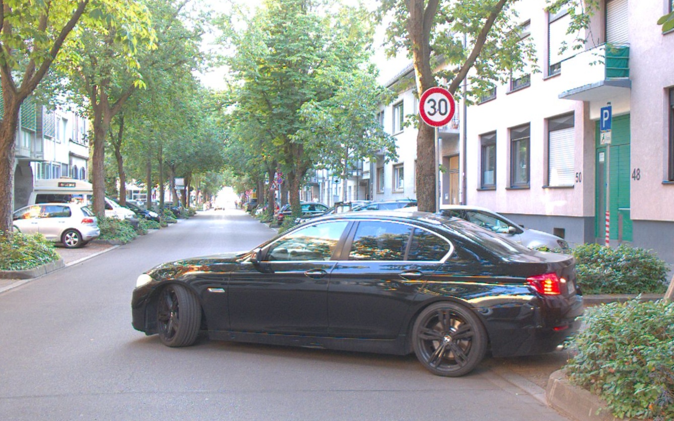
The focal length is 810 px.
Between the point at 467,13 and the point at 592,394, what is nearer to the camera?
the point at 592,394

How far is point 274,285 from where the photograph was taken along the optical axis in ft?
26.7

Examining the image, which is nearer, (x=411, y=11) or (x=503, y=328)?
(x=503, y=328)

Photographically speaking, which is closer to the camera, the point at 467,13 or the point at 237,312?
the point at 237,312

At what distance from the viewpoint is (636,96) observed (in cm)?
1836

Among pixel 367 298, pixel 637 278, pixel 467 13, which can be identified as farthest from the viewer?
pixel 467 13

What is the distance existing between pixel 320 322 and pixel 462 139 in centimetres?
2507

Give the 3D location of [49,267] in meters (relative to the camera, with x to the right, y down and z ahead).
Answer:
(-6.51, 1.23, 18.45)

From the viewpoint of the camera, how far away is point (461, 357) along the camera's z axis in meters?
7.40

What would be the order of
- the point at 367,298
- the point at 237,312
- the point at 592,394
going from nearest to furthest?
the point at 592,394 < the point at 367,298 < the point at 237,312

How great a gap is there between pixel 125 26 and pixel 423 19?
8242mm

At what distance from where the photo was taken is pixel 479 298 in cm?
736

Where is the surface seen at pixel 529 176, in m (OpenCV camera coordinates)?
(6.06, -1.03, 25.53)

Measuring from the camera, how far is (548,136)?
23783 mm

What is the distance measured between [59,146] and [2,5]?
3740 centimetres

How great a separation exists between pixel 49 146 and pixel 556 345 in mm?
40363

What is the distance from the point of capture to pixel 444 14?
1536 centimetres

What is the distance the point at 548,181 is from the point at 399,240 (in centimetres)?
1600

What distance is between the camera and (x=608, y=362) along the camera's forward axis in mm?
5802

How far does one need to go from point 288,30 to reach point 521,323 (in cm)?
2973

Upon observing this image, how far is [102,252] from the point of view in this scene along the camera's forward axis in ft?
87.0

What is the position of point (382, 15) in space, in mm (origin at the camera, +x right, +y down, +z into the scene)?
(803, -3267, 14281)

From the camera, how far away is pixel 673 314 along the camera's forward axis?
5689 millimetres
